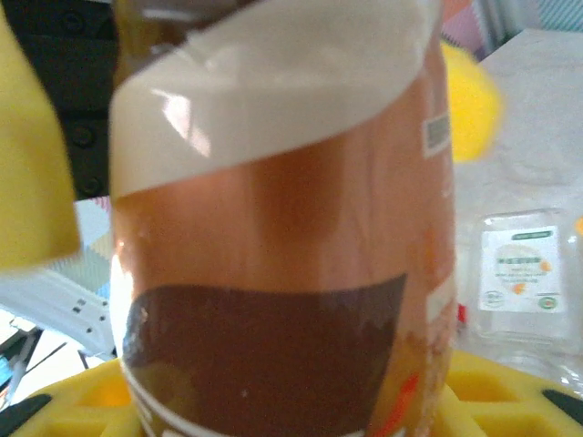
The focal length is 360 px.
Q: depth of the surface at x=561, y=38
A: 56.0 cm from the camera.
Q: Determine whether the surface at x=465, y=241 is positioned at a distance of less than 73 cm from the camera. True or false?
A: true
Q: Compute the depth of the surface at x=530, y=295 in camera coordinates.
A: Close to 29.3 cm.
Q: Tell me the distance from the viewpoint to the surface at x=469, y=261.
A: 40.0 cm or so.
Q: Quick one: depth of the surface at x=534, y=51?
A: The depth is 57.6 cm.
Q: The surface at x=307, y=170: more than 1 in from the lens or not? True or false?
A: true
